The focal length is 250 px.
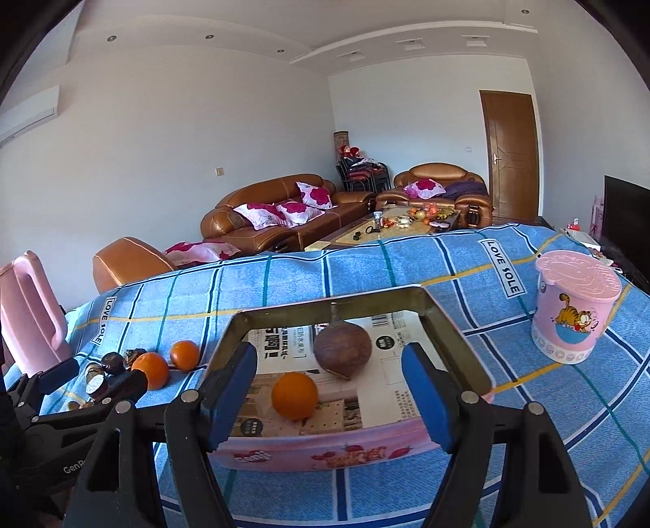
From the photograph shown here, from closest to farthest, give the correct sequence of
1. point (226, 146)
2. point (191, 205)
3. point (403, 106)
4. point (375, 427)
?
point (375, 427), point (191, 205), point (226, 146), point (403, 106)

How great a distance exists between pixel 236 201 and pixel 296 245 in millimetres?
894

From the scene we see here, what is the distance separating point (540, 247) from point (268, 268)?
399mm

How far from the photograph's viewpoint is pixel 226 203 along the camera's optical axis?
235.8cm

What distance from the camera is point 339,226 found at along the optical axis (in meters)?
2.654

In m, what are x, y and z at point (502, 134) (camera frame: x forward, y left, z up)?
(2.654, -2.687, 2.233)

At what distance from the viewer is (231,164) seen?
2.488 m

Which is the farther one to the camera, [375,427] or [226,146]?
[226,146]

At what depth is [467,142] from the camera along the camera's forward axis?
3.007 meters

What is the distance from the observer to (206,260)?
1.303 m

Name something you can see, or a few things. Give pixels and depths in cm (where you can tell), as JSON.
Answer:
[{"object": "pink tin box", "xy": [325, 447], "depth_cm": 11.7}, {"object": "brown round fruit", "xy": [342, 351], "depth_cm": 19.0}, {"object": "lid", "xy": [579, 271]}]

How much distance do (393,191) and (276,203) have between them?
64.89 inches

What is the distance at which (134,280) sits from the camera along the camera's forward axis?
838 mm

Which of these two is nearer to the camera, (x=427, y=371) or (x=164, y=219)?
(x=427, y=371)

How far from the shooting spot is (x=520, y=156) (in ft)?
8.660

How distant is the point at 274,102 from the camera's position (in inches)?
109.15

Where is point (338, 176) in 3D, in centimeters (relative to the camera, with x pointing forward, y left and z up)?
(407.7, -18.7, 178.0)

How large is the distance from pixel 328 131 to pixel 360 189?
1.297m
